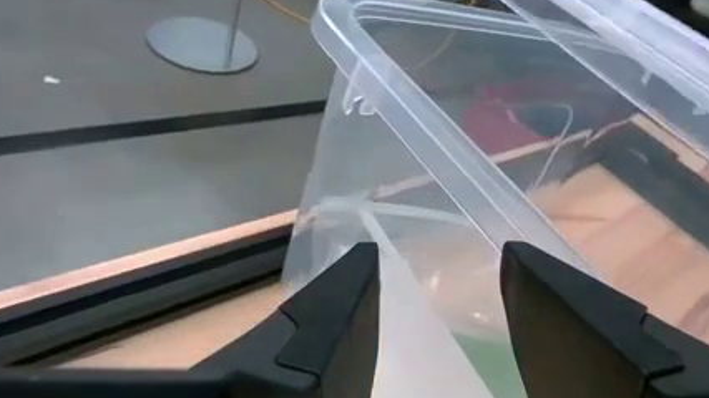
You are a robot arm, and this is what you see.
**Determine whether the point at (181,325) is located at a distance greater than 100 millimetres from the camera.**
yes

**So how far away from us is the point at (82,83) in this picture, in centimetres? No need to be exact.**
167 centimetres

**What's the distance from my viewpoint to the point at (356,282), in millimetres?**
85 millimetres

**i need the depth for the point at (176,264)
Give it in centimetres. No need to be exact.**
24 centimetres

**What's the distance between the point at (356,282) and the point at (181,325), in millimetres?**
183 millimetres

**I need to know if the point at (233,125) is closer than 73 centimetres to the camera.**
no

